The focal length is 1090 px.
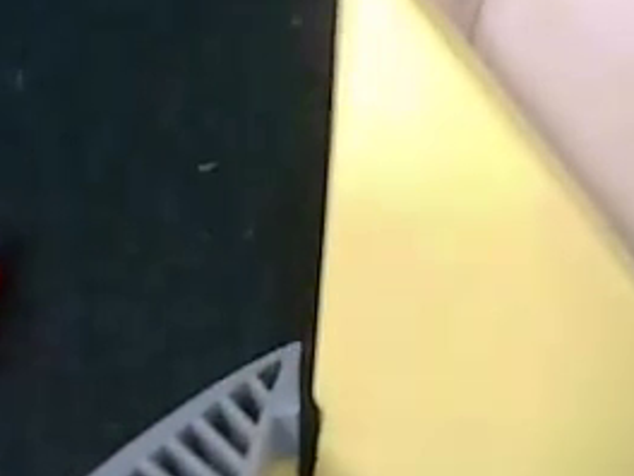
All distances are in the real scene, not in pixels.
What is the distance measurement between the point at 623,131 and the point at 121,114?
0.051 meters

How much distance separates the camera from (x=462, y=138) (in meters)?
0.100

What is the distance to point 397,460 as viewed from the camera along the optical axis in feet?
0.375

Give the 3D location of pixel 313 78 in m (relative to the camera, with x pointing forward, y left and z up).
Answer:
(0.107, 0.000, 0.016)

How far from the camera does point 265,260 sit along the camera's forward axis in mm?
115

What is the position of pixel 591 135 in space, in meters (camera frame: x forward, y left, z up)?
(0.110, -0.028, 0.010)

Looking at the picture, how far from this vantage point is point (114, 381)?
12.2 cm

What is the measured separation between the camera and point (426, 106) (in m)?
0.100

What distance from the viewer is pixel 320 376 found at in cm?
11.3

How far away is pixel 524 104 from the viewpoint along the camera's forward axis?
0.358 feet

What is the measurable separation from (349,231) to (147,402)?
1.31 inches

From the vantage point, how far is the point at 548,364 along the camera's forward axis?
0.107 meters

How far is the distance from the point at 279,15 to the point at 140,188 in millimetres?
23
